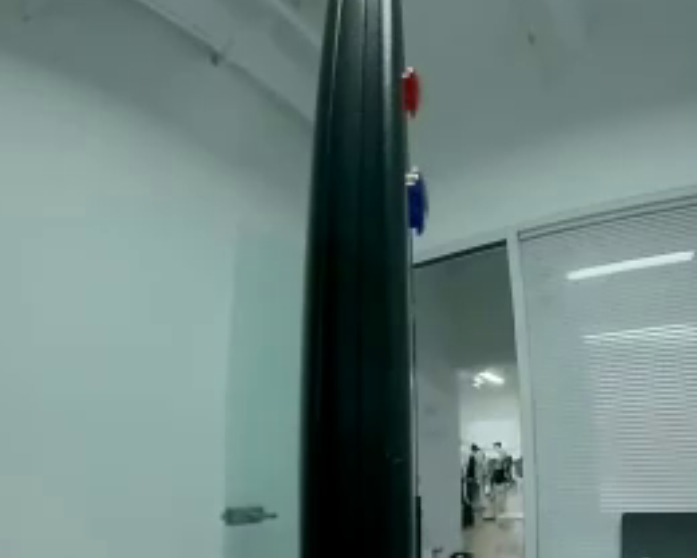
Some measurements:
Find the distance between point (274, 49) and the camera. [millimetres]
about 2306 mm
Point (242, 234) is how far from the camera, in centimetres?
about 209.6 cm
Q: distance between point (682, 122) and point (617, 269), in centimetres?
about 82.9 cm
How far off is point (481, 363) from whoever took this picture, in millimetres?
about 1994 mm
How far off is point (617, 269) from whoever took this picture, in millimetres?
about 1607 mm
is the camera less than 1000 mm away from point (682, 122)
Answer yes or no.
no
